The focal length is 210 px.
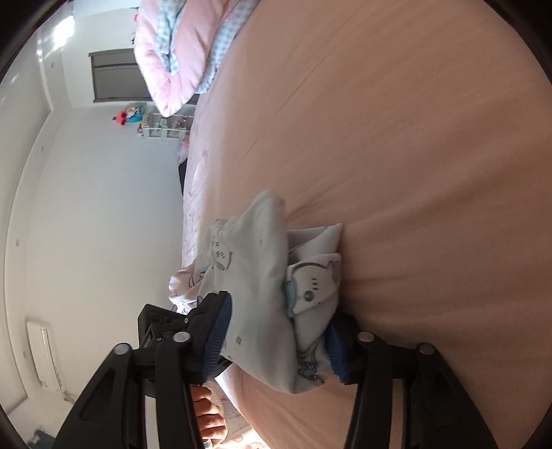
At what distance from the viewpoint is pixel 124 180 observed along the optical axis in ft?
5.809

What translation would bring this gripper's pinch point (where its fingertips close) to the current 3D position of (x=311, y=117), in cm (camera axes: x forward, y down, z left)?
(0.6, -12.5, -2.4)

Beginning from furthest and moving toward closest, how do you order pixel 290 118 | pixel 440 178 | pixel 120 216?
1. pixel 120 216
2. pixel 290 118
3. pixel 440 178

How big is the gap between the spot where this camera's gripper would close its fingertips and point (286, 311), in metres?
0.030

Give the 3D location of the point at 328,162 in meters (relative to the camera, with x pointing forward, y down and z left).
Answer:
(0.122, -0.047, -0.032)

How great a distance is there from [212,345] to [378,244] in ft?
0.279

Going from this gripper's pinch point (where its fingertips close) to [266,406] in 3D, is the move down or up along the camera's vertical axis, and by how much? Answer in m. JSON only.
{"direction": "down", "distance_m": 0.155}

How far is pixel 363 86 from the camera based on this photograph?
89 mm

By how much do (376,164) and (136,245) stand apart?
7.288ft

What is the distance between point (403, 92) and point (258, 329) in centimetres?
13.6

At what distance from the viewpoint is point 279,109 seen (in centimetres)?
17.8

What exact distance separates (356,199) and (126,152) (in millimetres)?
2542

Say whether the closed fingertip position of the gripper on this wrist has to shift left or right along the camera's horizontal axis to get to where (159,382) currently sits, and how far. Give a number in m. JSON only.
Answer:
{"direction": "left", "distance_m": 0.036}

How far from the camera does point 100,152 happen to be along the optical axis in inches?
64.28

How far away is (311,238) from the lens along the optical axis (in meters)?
0.119

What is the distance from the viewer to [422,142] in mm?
67

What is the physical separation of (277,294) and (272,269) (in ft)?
0.039

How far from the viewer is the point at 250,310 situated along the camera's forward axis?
0.362ft

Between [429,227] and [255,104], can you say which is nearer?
[429,227]

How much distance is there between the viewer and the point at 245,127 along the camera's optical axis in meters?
0.261

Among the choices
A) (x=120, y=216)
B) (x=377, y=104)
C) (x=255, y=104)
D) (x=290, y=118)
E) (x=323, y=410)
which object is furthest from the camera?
(x=120, y=216)

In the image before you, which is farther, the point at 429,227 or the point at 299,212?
the point at 299,212

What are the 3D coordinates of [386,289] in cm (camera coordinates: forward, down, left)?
(8.7, 2.2, -5.0)

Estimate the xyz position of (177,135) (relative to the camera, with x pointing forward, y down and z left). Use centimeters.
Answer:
(200.3, -116.5, 109.5)

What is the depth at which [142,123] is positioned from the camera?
1759 mm

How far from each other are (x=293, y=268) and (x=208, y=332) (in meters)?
0.048

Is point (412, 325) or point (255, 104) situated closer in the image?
point (412, 325)
